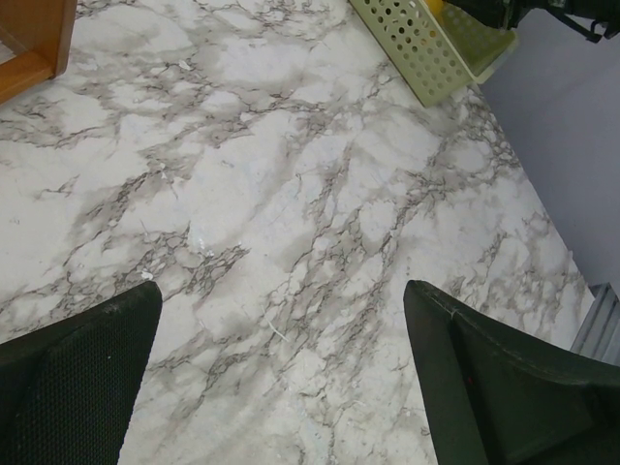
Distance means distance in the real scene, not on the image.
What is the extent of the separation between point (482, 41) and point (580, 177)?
0.293m

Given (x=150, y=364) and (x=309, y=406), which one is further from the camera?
(x=309, y=406)

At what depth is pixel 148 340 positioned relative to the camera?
0.135 m

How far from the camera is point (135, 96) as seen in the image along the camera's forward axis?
0.357 m

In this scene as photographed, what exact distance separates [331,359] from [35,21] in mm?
350

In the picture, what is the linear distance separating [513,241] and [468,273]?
140mm

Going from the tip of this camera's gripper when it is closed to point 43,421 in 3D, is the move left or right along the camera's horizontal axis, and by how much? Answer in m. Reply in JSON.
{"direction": "left", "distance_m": 0.042}

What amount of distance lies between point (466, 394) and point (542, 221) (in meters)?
0.712

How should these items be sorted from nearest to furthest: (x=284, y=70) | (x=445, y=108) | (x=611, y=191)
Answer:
(x=284, y=70) < (x=445, y=108) < (x=611, y=191)

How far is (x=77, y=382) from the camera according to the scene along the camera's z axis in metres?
0.091

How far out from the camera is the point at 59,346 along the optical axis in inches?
3.36

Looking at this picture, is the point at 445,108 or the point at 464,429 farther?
the point at 445,108

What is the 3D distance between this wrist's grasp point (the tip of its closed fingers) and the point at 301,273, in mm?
253

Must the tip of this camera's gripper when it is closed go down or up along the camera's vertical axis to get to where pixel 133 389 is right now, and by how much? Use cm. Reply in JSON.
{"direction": "down", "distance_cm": 2.7}

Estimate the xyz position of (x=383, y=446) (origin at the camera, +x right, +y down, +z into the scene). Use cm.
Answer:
(6.9, 20.3, 39.6)

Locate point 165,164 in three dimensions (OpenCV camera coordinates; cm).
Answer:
(-12.3, -5.8, 35.5)

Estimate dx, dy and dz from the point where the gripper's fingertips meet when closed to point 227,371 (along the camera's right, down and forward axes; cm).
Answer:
(-5.6, 9.1, 18.3)

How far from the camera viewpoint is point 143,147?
0.348 meters

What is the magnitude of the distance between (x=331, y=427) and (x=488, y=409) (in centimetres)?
31.6

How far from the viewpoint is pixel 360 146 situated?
50.3cm

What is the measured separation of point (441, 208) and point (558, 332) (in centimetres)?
28.2

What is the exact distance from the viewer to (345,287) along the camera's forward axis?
0.426m

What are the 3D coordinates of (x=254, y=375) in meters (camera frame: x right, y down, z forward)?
(-0.046, 0.118, 0.344)

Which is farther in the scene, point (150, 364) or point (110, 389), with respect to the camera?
point (150, 364)

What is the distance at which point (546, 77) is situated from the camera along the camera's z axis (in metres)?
0.692

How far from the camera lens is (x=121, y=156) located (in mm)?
335

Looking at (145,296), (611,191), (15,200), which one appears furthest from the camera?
(611,191)
